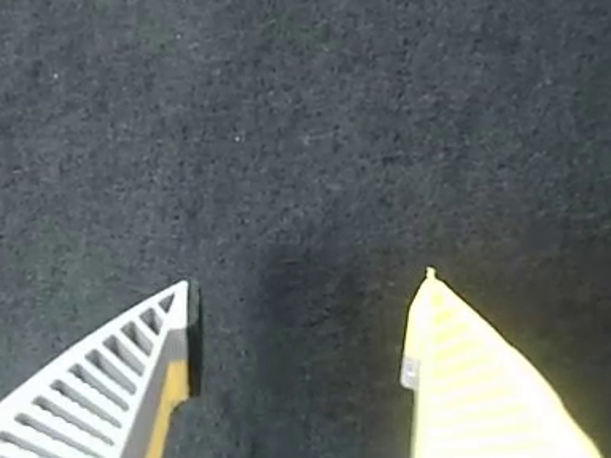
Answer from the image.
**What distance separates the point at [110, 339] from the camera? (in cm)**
10.6 cm

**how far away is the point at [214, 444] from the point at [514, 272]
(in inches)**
2.6 in

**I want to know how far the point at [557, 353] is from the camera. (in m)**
0.134 m

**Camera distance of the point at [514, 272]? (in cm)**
13.4 cm

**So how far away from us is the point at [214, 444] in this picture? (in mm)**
143 mm

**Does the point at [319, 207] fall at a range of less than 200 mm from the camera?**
yes

